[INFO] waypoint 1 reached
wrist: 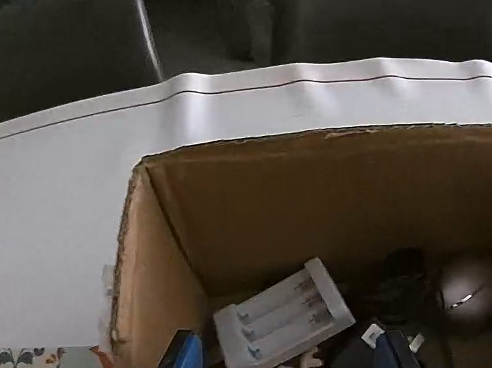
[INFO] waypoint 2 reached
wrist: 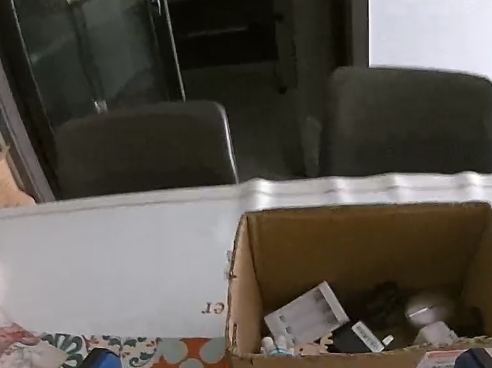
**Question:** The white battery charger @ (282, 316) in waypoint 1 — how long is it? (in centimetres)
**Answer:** 7.6 cm

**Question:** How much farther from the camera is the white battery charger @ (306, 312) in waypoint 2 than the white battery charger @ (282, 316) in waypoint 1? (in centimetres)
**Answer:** 17.2 cm

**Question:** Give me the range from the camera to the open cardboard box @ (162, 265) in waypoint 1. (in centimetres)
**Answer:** 17.2 cm

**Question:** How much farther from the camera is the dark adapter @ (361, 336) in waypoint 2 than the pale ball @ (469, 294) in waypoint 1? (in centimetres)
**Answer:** 14.2 cm

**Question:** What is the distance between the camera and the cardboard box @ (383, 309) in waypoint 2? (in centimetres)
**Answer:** 40.6 cm

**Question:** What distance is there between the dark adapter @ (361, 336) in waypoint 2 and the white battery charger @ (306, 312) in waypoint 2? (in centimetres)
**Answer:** 6.0 cm

